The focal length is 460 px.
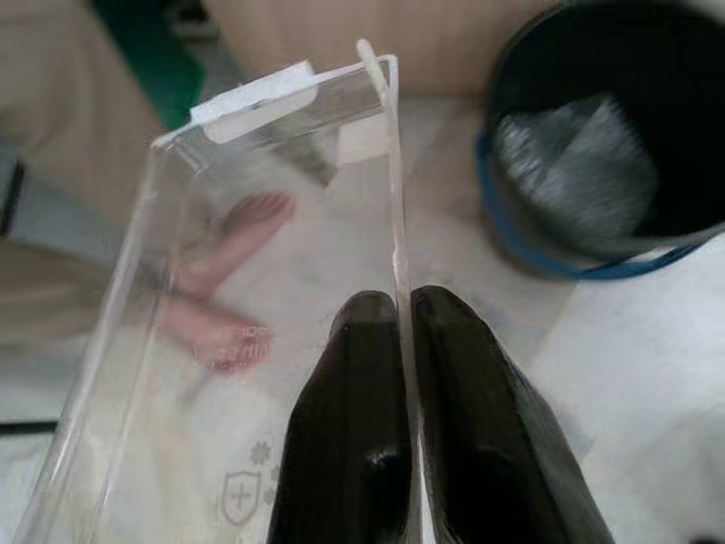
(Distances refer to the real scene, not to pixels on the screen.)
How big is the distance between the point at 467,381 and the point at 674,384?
0.71m

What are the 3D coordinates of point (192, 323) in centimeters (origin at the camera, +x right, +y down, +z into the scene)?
(-6.2, 1.9, 16.2)

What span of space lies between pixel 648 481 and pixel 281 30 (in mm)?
779

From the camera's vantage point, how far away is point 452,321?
0.246 feet

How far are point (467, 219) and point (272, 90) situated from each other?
0.62m

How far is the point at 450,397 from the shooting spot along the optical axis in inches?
2.51

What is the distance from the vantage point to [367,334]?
7.3cm

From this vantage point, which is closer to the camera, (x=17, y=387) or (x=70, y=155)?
(x=70, y=155)

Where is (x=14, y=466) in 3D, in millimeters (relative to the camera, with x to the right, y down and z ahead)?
(-618, 346, 797)

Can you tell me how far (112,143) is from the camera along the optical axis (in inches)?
16.82

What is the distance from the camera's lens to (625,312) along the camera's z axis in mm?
655

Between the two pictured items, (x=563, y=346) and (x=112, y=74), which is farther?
(x=563, y=346)

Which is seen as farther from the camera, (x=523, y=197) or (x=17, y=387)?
(x=17, y=387)

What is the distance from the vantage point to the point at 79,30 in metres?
0.36

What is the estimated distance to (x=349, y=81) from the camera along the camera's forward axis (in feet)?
0.49

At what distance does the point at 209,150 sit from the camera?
0.17m

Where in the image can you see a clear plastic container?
[261, 283]

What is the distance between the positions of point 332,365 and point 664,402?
2.325 feet
